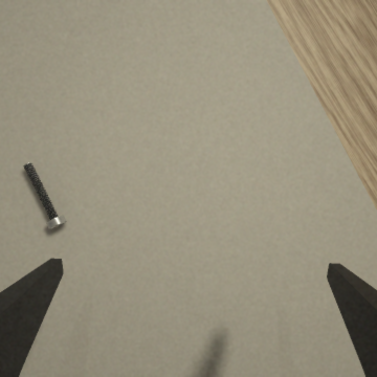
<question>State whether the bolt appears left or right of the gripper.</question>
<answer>Left</answer>
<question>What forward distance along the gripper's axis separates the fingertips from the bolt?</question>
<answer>About 0.056 m</answer>
